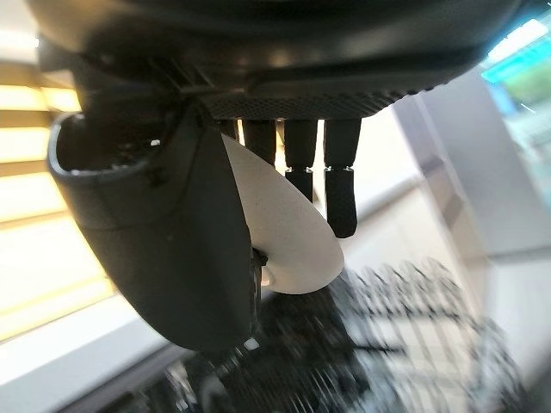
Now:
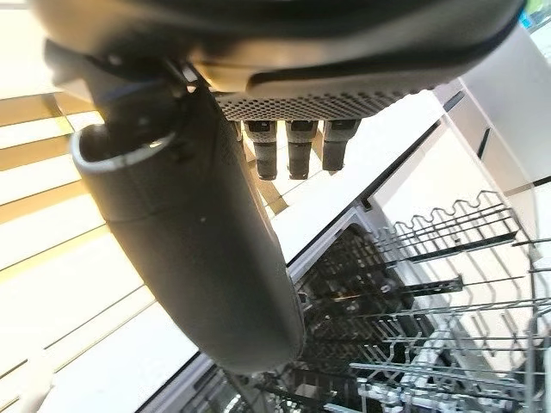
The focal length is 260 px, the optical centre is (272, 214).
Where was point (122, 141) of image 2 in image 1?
on the gripper
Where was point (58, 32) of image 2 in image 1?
on the gripper
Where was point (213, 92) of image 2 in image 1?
on the gripper
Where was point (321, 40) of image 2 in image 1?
on the gripper
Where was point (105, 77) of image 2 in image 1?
on the gripper
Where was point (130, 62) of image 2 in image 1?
on the gripper
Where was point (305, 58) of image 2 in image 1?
on the gripper
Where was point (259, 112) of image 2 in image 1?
on the gripper
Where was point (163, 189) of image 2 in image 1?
on the gripper
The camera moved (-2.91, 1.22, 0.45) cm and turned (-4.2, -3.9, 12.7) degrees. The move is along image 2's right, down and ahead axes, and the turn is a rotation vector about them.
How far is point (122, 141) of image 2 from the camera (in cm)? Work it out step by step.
Same point in image 1: it moves with the camera, so can't triangulate
Depth by eye ≈ 4.9 cm
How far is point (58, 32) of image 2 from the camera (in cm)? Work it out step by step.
Same point in image 1: it moves with the camera, so can't triangulate
Depth by eye ≈ 4.0 cm
